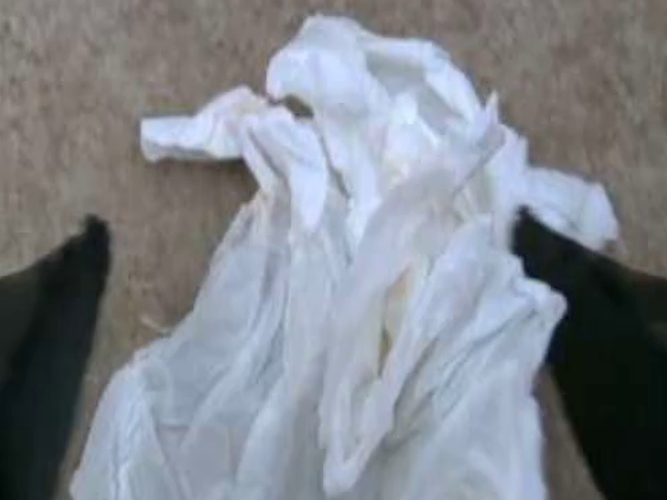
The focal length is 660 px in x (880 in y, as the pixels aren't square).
Seen from the camera, the crumpled tissue at (347,373) lies at a depth of 11.2 centimeters.
The Euclidean distance from pixel (213,331) to the crumpled tissue at (347,373) measures 2.6 centimeters.
A string stretched from pixel (394,75) to pixel (187,361) would measure 6.2 centimeters.
Looking through the camera, pixel (20,169) is about 14.6 centimeters away.
The z-distance from the camera to pixel (148,54) is 16.0 centimeters.
Of pixel (104,157) and pixel (187,361), the one nearer the lens is pixel (187,361).
Looking at pixel (394,75) and pixel (172,10), what sits nearer the lens is pixel (394,75).
Along the camera's viewing axis, pixel (213,331) is 12.0 centimeters out.
